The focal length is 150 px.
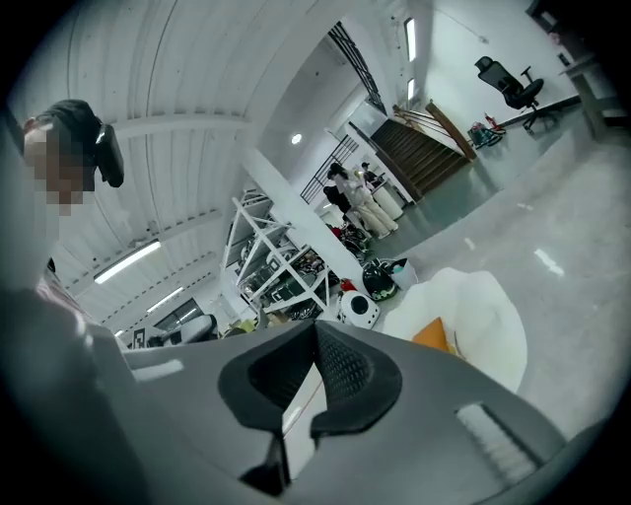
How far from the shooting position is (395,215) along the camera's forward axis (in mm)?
2697

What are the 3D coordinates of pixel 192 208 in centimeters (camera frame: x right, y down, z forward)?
(-218.5, -67.2, 217.0)

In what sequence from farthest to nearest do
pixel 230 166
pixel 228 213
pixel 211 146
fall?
pixel 228 213 → pixel 230 166 → pixel 211 146

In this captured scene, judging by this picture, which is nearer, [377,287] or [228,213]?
[377,287]

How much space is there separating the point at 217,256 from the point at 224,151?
341.3cm

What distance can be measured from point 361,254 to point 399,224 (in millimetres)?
906

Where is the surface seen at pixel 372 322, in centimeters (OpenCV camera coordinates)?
(52.3, 70.6, 126.6)

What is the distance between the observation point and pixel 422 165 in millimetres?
2661

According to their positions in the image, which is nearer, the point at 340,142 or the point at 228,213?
the point at 228,213

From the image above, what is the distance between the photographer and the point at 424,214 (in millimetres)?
1833

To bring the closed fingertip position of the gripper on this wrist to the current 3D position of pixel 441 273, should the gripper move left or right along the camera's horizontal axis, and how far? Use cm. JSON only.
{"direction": "right", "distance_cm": 57.7}

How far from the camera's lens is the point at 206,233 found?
3100 millimetres

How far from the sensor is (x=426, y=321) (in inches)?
23.70

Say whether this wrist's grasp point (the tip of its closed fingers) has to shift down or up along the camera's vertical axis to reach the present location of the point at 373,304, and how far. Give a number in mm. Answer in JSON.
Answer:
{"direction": "down", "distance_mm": 510}

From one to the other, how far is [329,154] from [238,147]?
6015mm

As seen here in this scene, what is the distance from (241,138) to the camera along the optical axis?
1.698 m

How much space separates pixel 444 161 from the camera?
2.201 m

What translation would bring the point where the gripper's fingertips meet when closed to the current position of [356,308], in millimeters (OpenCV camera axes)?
(378, 517, 1194)

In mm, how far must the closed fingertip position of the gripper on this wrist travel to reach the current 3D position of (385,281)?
1536

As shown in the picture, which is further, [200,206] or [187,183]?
[200,206]

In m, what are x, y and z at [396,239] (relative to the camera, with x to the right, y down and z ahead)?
(1.114, -0.102, 1.923)

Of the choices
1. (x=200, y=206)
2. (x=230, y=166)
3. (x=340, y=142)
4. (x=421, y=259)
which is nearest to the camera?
(x=421, y=259)

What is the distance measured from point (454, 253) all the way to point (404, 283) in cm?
55.5

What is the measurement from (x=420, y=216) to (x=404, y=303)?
5.583ft

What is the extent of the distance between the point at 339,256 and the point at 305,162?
719.6 cm

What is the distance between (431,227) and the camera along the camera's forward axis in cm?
139.3

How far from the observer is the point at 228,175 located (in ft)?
6.907
